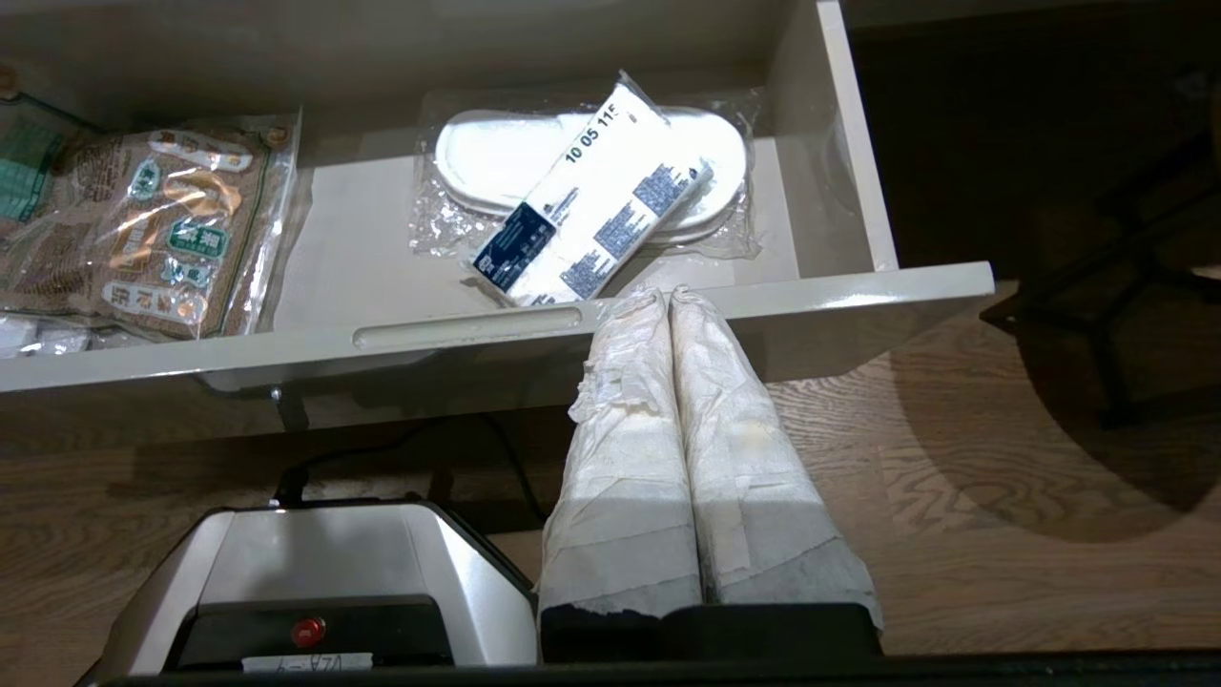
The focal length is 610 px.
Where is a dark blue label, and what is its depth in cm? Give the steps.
Location: (510, 251)
Edge pixels: (488, 278), (540, 215)
Size in pixels = sqrt((540 - 488)**2 + (278 - 215)**2) = 82 px
Actual size ~ 6.4 cm
Distance = focal length * actual size / size in pixels = 610 * 6.4 / 82 = 47.6 cm
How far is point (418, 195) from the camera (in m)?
0.55
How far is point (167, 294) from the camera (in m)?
0.49
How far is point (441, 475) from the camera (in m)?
0.85
